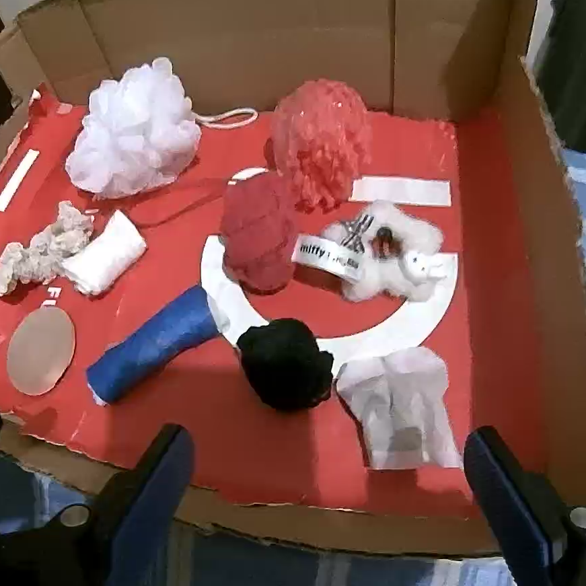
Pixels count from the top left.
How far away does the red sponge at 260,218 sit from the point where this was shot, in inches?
7.6 inches.
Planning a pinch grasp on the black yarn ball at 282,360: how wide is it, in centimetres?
3.5 centimetres.
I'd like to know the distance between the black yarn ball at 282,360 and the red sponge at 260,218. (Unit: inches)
2.9 inches.
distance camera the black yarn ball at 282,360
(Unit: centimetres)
16.2 centimetres.
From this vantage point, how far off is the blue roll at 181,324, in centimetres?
18.4 centimetres.
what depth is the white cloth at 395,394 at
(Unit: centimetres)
16.3 centimetres.
